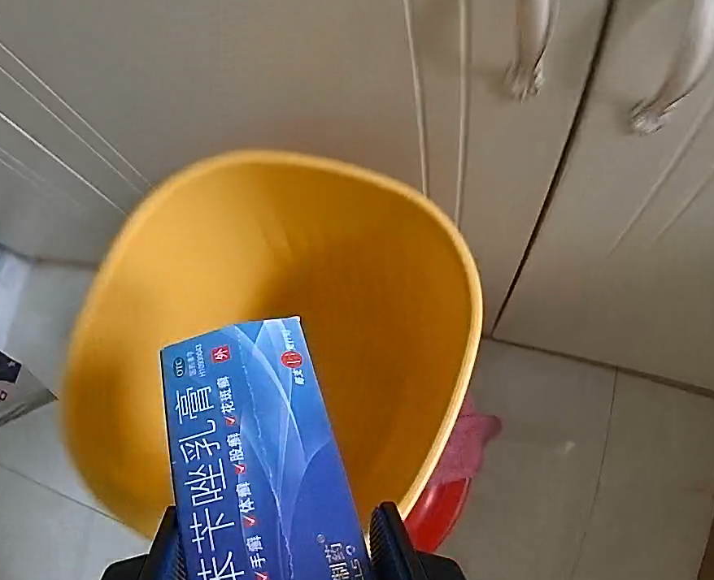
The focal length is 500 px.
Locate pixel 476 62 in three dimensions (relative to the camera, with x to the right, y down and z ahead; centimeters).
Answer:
(6.1, -11.5, 22.8)

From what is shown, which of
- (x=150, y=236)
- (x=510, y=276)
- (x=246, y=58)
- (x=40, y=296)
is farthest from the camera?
(x=40, y=296)

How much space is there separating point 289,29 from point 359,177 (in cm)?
9.0

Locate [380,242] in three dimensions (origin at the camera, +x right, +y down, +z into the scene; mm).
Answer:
(16, -32, 331)

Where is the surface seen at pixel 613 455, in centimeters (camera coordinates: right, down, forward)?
(37.4, 21.3, 62.2)

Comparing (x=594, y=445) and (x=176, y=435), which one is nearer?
(x=176, y=435)

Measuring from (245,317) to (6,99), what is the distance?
0.280m

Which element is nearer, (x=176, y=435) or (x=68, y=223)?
(x=176, y=435)

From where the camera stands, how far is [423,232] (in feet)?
0.943

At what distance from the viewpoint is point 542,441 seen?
64.3 centimetres

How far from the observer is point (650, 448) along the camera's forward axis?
617 millimetres

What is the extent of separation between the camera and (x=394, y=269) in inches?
13.73

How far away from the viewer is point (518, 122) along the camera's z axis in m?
0.262

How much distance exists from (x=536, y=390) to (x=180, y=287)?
0.521 meters

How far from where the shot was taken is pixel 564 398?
65.8 cm

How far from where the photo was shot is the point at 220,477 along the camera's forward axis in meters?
0.101

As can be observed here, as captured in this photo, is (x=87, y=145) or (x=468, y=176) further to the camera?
(x=87, y=145)

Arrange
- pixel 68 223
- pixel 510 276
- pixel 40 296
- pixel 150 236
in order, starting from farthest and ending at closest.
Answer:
1. pixel 40 296
2. pixel 68 223
3. pixel 510 276
4. pixel 150 236

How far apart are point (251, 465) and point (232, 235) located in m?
0.265

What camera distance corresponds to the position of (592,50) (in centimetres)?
19.3

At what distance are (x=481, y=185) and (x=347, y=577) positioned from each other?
296 millimetres

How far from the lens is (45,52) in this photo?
25.9 centimetres
